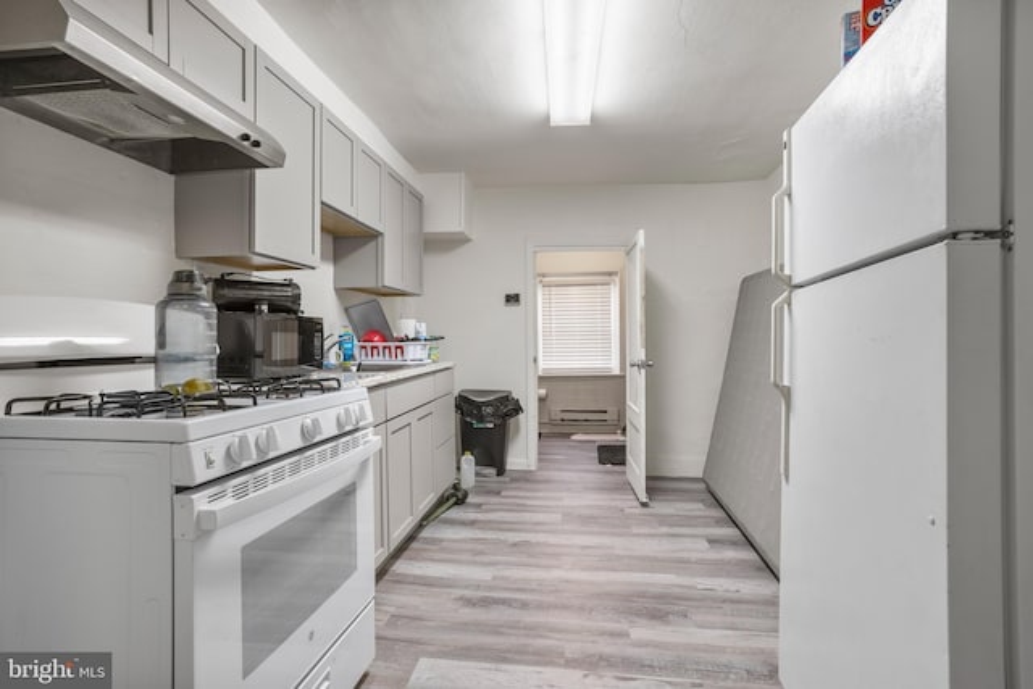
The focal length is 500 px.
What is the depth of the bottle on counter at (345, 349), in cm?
281.4
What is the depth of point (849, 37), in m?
1.288
